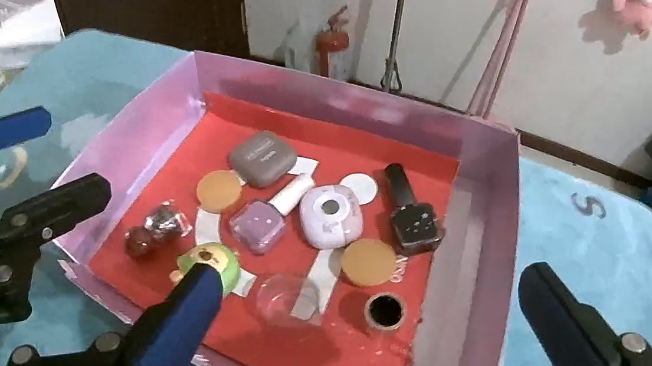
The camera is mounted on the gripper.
the grey eyeshadow case at (x=262, y=159) how wide
(A) 1.7 cm (B) 5.0 cm (C) 2.9 cm (D) 1.0 cm
B
If I'm looking through this camera, how far away is the purple nail polish bottle at (x=259, y=226)?
(A) 16.5 cm (B) 25.2 cm
B
Which object has the greater depth, the lilac round case at (x=331, y=215) or the blue tablecloth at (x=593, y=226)?
(A) the blue tablecloth (B) the lilac round case
A
Which is farther from the spot the photo was taken from, the grey eyeshadow case at (x=262, y=159) or the gold-rimmed tube?
(A) the grey eyeshadow case (B) the gold-rimmed tube
A
How far from the camera would you say the pink-walled box is?
(A) 17.1 cm (B) 85.3 cm (C) 49.9 cm (D) 29.2 cm
D
